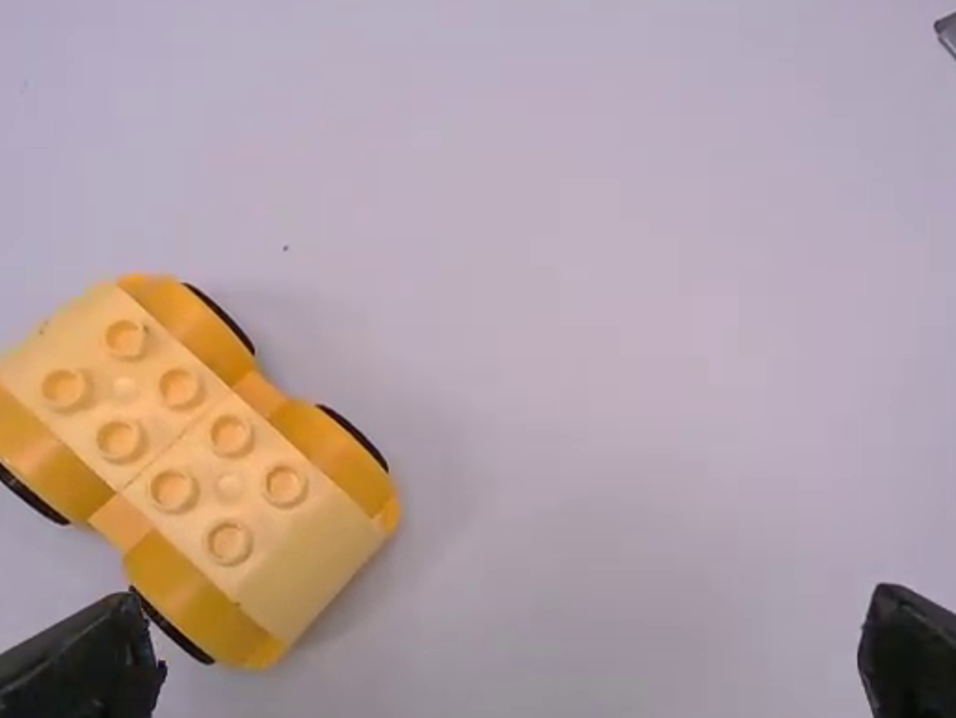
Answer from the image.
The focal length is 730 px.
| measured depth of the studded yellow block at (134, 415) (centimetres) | 15.5 |
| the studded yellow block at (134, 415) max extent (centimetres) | 8.7 |
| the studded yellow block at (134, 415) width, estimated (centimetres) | 4.9 |
